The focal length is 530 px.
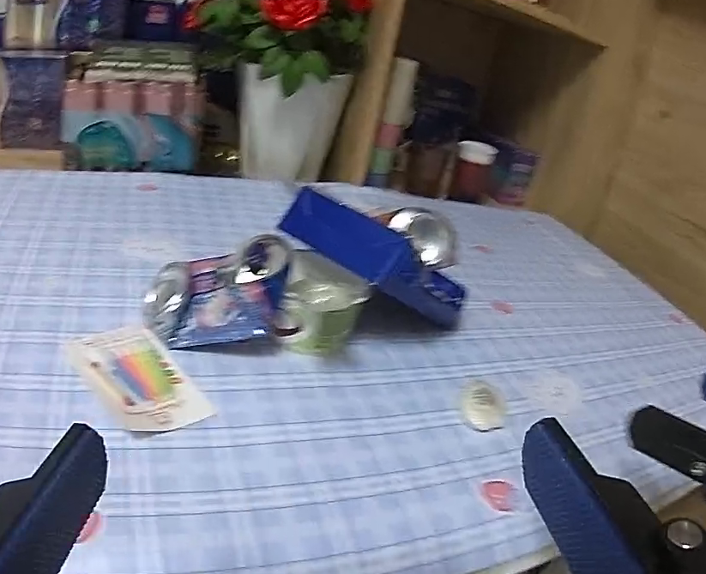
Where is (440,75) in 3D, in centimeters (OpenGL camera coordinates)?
(19.2, 44.6, -105.1)

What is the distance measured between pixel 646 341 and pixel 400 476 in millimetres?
416

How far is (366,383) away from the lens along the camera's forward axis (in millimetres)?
393

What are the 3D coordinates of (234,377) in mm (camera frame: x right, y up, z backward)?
(-83, -64, -363)

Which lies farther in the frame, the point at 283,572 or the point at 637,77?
the point at 637,77

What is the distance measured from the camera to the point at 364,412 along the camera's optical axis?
364 mm

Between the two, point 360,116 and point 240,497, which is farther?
point 360,116

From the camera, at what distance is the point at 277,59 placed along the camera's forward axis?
62.4cm

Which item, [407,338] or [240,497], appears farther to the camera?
[407,338]

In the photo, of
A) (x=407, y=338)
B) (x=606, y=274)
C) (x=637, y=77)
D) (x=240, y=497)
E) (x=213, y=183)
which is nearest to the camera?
(x=240, y=497)

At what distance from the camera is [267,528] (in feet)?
0.852

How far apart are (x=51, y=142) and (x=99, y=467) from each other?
0.833 meters

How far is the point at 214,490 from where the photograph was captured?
0.274m

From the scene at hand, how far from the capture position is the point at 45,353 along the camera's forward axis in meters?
0.327

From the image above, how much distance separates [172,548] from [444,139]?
1.029 m

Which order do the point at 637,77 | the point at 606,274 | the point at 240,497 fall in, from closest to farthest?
the point at 240,497 → the point at 606,274 → the point at 637,77

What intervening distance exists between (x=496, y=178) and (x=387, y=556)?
2.868 ft

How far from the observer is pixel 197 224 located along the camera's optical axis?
0.565 metres

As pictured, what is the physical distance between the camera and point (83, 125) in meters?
0.627

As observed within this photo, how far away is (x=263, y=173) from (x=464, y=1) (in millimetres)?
485

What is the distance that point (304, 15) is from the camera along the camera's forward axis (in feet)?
1.927

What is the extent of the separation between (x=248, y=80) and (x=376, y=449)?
577mm

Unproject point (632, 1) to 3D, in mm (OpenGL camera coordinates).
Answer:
(524, 513, -765)
